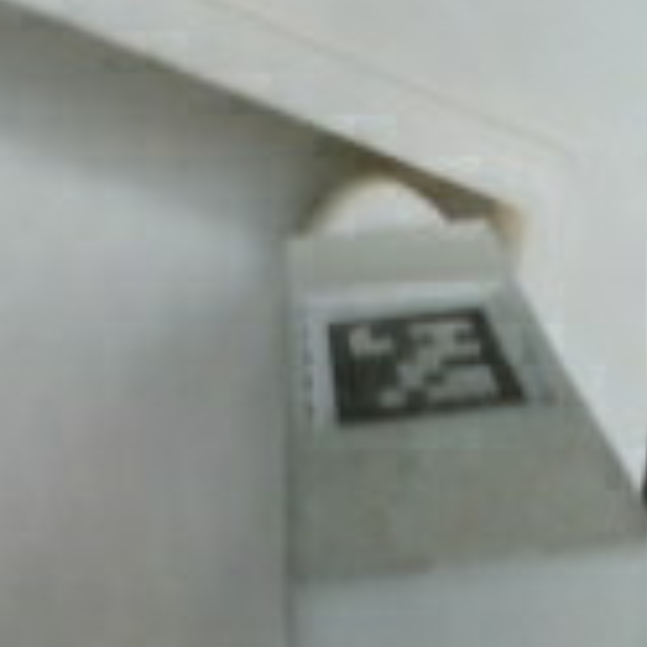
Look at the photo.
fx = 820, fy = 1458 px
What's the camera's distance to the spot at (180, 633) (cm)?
16.0 centimeters

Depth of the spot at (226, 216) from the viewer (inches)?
6.0 inches

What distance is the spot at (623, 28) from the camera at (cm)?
12.7 centimeters

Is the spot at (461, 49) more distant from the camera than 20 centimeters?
No

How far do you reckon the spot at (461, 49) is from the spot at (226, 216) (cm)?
4.9 centimeters

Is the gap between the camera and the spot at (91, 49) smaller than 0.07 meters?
No

